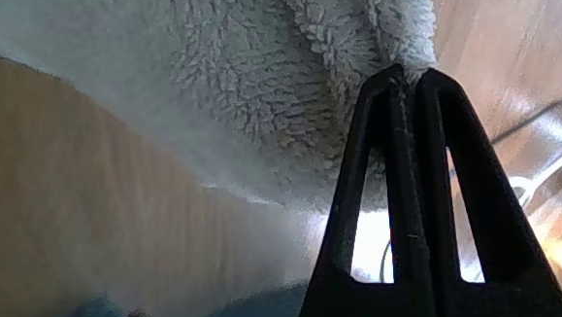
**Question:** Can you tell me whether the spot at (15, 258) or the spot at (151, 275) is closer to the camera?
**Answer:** The spot at (15, 258)

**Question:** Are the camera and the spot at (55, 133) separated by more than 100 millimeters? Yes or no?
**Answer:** Yes

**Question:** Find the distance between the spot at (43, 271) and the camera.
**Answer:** 419 millimeters

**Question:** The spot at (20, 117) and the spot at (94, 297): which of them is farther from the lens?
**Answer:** The spot at (94, 297)

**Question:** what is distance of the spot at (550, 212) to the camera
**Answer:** 1325 millimeters

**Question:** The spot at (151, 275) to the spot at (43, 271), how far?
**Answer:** 95 millimeters

